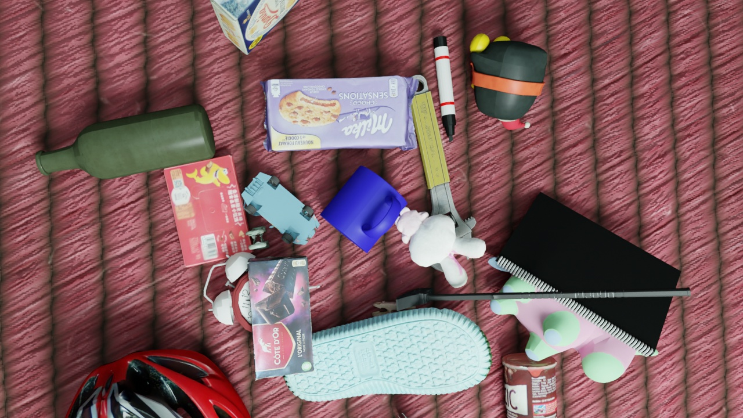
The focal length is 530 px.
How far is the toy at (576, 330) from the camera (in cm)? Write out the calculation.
Edges: (501, 289), (621, 375)
Physical size ≈ 19.8 cm
Size in pixels = √((621 − 501)² + (375 − 289)²) = 148 px
Distance from the camera = focal length × physical size ÷ size in pixels = 530 × 19.8 ÷ 148 = 70.9 cm
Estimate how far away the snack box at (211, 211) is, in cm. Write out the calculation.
Edges: (197, 162), (219, 260)
Physical size ≈ 13.3 cm
Size in pixels = √((219 − 197)² + (260 − 162)²) = 100 px
Distance from the camera = focal length × physical size ÷ size in pixels = 530 × 13.3 ÷ 100 = 70.5 cm
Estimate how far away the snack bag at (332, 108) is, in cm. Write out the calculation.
Edges: (265, 114), (411, 112)
Physical size ≈ 19.3 cm
Size in pixels = √((411 − 265)² + (114 − 112)²) = 146 px
Distance from the camera = focal length × physical size ÷ size in pixels = 530 × 19.3 ÷ 146 = 70.1 cm
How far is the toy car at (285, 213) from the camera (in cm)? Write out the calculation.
Edges: (248, 184), (312, 237)
Physical size ≈ 11.0 cm
Size in pixels = √((312 − 248)² + (237 − 184)²) = 83 px
Distance from the camera = focal length × physical size ÷ size in pixels = 530 × 11.0 ÷ 83 = 70.2 cm
